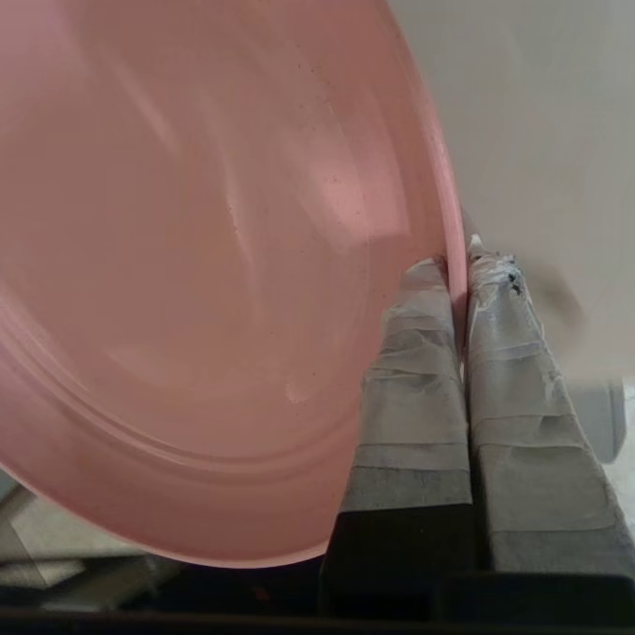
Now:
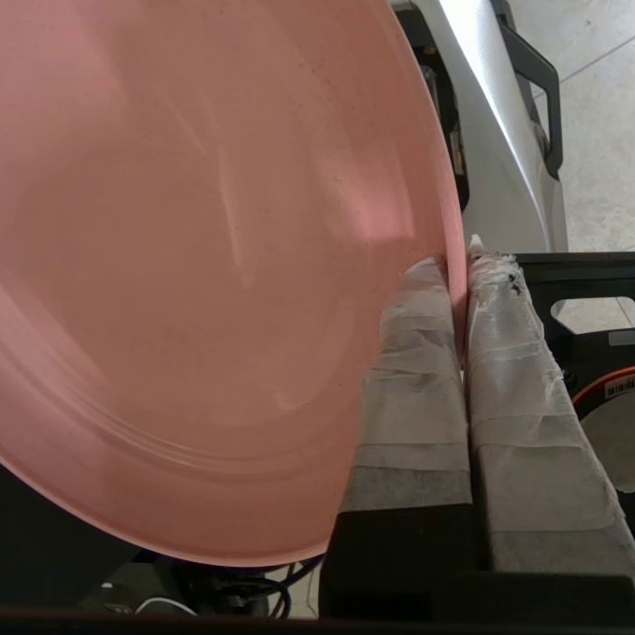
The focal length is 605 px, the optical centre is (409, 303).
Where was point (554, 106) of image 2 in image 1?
hidden
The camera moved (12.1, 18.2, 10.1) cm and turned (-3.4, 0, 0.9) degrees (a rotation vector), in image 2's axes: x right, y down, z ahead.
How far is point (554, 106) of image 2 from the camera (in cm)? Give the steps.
Match in image 1: hidden, so can't triangulate
Depth: about 81.7 cm
